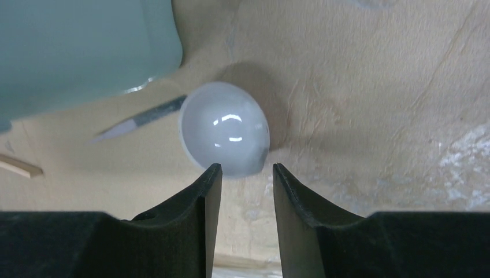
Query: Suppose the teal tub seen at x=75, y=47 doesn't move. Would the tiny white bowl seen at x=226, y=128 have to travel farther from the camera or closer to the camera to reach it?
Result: closer
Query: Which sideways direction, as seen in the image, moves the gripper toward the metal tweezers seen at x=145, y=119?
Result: left
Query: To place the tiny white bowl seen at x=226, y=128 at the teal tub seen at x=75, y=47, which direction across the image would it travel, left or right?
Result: left
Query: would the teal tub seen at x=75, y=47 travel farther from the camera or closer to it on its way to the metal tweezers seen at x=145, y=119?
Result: farther
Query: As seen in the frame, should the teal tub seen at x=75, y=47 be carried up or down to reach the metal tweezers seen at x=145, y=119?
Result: down
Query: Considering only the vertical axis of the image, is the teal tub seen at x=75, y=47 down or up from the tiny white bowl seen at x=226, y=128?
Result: up
